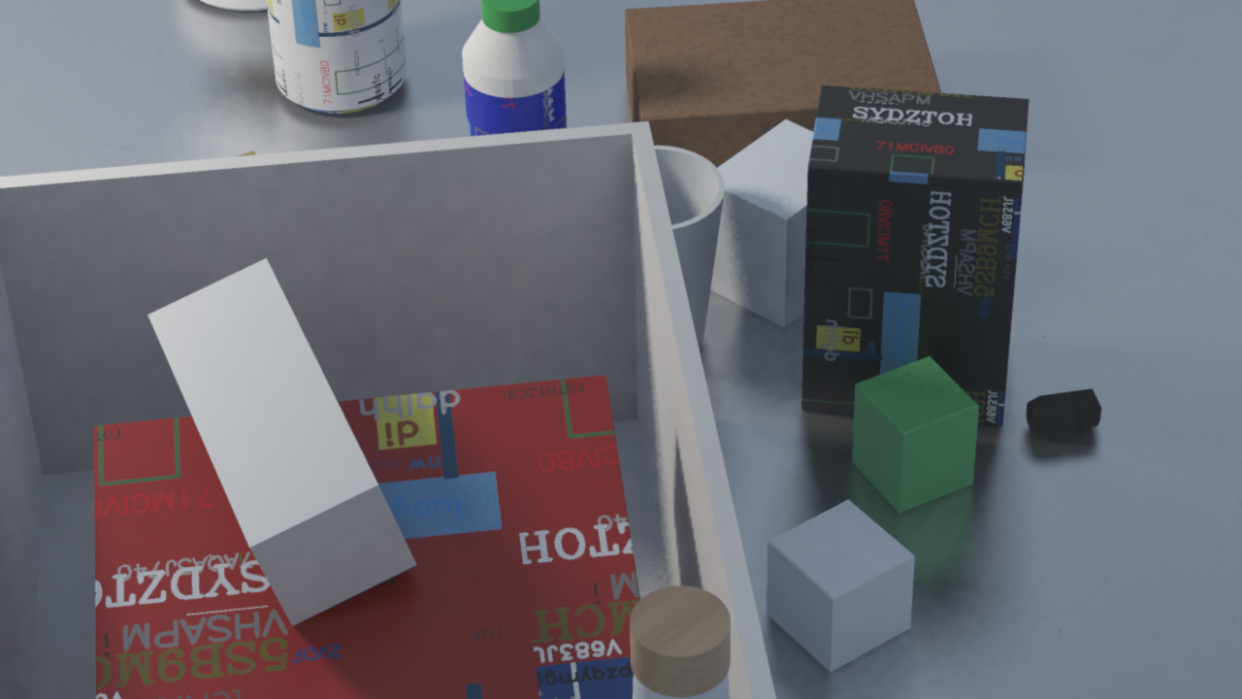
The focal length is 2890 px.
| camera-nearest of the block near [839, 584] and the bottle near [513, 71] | the block |
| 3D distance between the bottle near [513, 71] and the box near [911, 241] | 0.3 metres |
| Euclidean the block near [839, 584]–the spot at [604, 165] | 0.2 metres |
